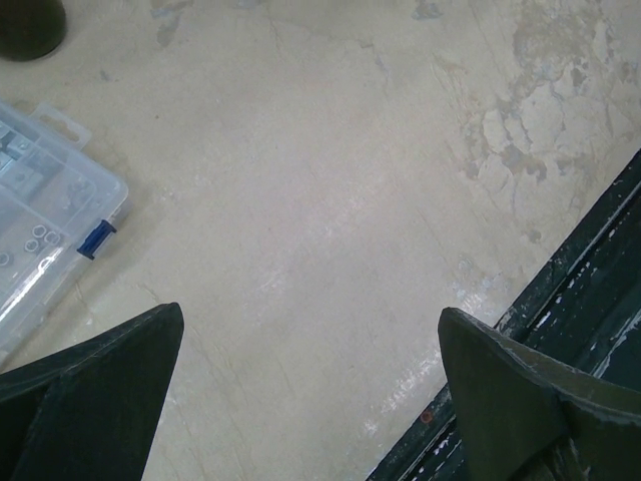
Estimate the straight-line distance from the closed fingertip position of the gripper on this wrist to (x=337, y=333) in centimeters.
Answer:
19.4

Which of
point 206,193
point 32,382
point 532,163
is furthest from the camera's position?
point 532,163

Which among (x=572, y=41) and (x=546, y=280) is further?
(x=572, y=41)

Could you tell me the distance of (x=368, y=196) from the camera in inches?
14.42

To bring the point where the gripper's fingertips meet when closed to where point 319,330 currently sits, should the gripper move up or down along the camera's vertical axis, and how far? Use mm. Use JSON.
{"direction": "down", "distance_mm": 44}

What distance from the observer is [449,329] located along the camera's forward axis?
5.24 inches

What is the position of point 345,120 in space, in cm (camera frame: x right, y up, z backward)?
(2.2, 10.5, -38.0)

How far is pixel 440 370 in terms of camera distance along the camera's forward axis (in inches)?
13.46

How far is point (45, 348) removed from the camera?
302 mm

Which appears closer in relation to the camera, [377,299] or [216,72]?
[377,299]

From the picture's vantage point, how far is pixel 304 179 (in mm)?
361

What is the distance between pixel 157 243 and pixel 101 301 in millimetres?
57

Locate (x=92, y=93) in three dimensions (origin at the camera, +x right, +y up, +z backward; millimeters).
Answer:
(-183, 118, -350)

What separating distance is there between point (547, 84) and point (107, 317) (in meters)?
0.449

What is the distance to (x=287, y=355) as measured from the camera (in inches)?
12.85

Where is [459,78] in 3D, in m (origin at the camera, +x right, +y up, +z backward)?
(0.133, 0.155, -0.410)

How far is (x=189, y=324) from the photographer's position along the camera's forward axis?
0.320 meters

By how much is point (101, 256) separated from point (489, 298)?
310 millimetres

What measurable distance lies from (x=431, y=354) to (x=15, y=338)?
29.5cm

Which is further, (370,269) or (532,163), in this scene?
(532,163)

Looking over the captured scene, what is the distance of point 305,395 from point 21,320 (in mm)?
196

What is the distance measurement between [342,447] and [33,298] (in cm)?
23.4

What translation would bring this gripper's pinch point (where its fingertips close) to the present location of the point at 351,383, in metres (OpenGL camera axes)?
(0.027, -0.084, -0.180)

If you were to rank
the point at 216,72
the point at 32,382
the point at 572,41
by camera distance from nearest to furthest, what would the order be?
the point at 32,382
the point at 216,72
the point at 572,41

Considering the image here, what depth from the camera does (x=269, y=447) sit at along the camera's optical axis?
0.309m

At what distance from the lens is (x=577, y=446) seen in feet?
0.213

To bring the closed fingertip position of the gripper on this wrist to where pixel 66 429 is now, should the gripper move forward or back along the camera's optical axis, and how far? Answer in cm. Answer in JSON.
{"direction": "back", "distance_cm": 6.4}
